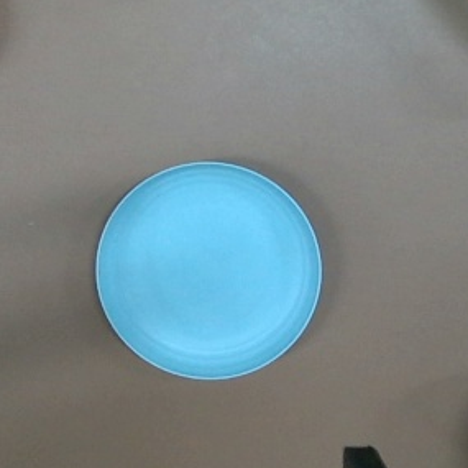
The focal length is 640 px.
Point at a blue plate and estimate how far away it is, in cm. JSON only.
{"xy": [209, 256], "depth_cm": 57.9}
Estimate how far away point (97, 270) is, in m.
0.577
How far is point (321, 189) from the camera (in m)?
0.566
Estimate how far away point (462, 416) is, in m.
0.604
